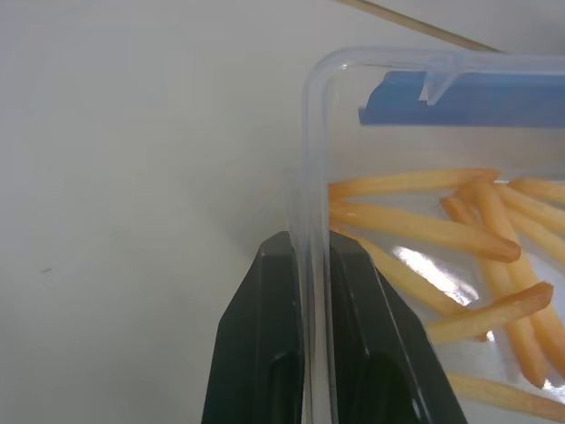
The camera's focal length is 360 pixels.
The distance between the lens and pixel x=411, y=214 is 12.1cm.
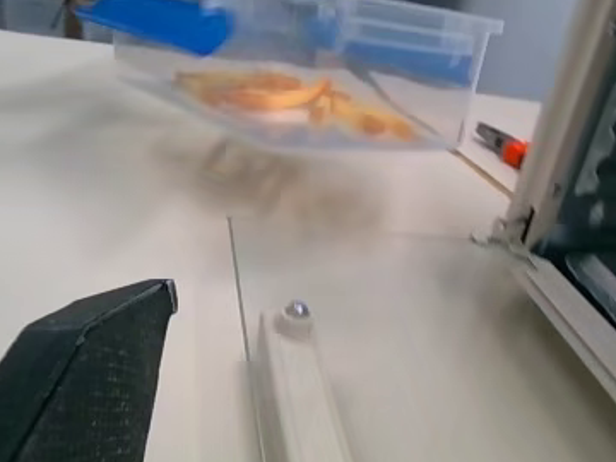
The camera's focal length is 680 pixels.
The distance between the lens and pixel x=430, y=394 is 27.3cm.
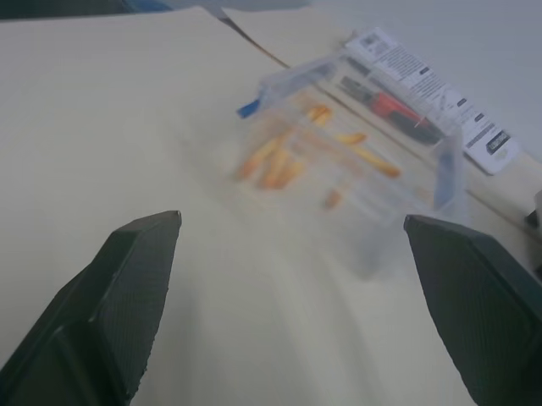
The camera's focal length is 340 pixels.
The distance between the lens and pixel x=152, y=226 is 8.0cm.
